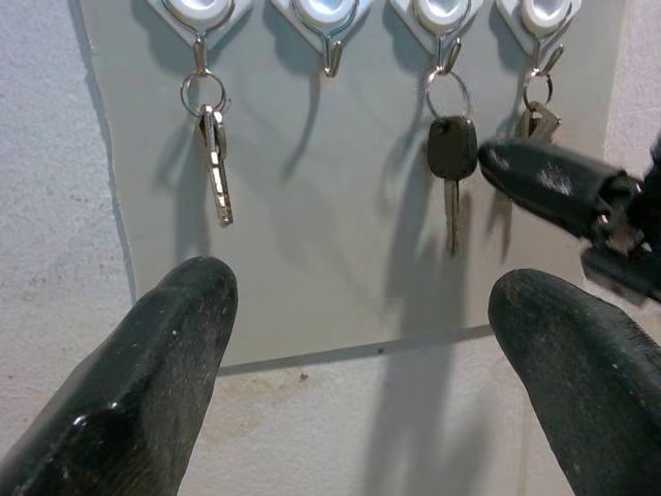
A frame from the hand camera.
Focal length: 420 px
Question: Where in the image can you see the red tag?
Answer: I can't tell, because I don't see any red tag.

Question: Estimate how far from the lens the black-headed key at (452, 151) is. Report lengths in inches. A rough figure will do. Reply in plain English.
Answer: The black-headed key at (452, 151) appears at a camera distance of 9 inches.

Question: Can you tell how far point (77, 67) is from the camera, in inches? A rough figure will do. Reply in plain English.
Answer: The range from the camera to point (77, 67) is 7 inches.

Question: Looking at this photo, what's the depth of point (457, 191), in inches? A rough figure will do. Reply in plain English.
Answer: The z-distance from the camera to point (457, 191) is 10 inches.

